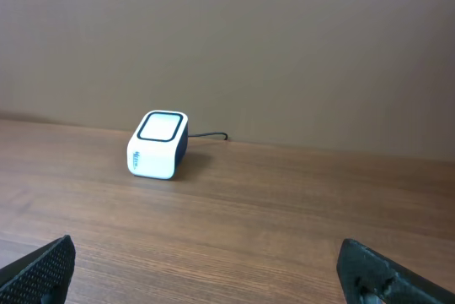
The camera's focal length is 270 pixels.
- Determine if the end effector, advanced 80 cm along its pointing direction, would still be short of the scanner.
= no
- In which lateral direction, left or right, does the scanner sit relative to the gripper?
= left
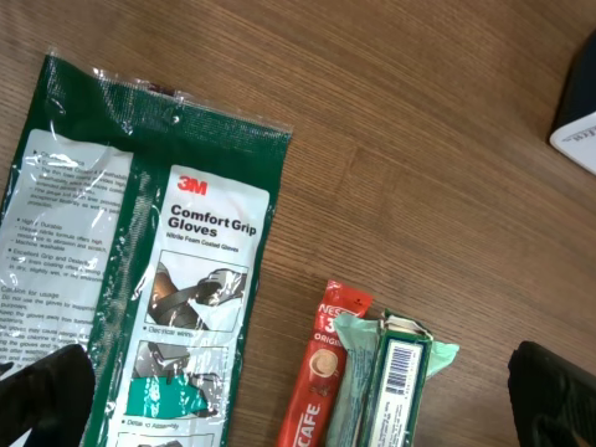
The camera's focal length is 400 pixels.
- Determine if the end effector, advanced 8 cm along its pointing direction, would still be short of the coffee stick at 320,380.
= yes
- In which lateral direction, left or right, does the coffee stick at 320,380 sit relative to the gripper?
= right
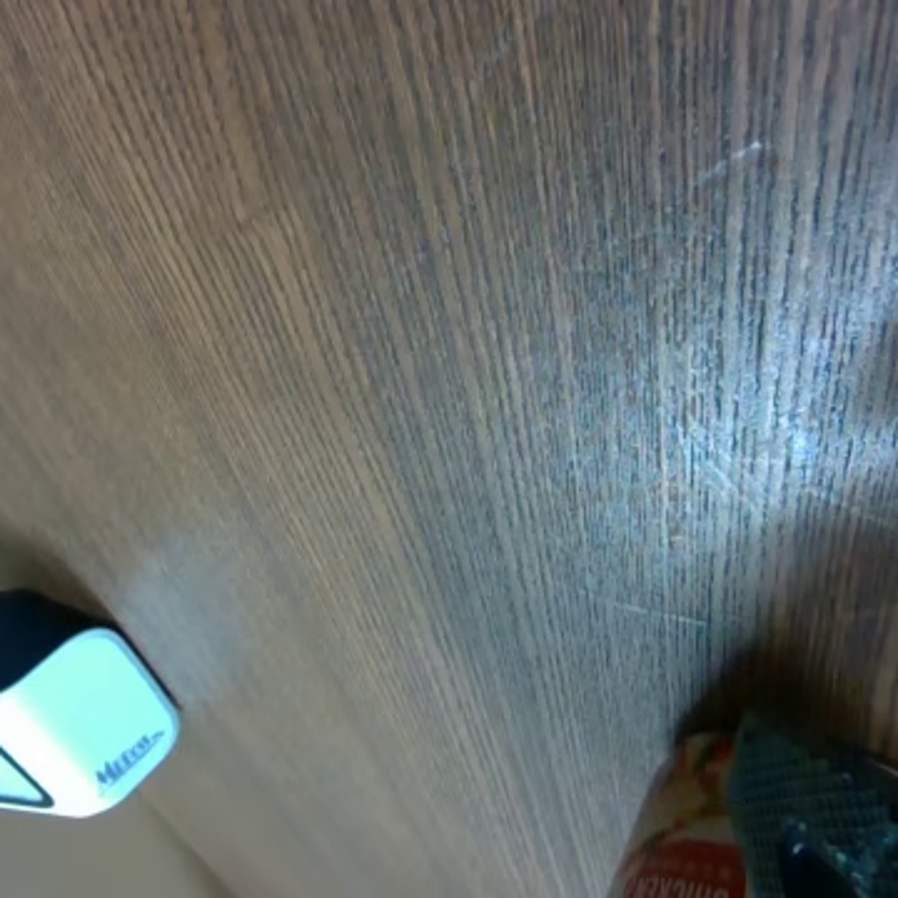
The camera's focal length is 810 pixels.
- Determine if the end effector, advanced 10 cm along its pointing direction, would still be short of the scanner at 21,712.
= yes
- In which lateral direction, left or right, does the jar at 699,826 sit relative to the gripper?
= right
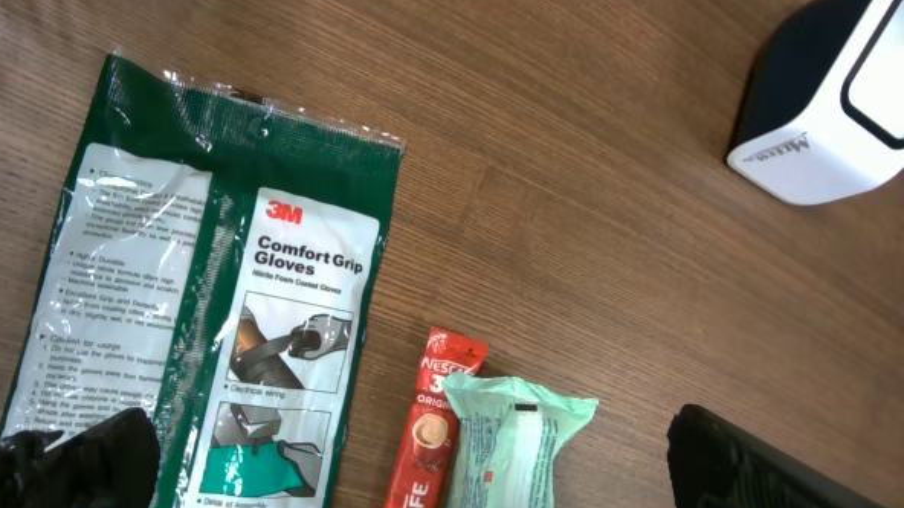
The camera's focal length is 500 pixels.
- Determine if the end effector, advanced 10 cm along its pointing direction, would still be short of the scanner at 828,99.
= yes
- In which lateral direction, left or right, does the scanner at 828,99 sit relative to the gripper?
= right
